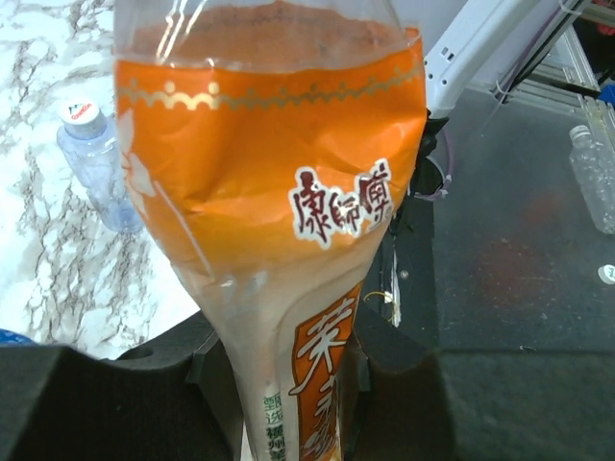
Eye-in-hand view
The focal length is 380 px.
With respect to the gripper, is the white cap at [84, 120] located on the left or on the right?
Left, as far as I can tell.
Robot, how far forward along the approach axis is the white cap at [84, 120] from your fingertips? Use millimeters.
197mm or so.
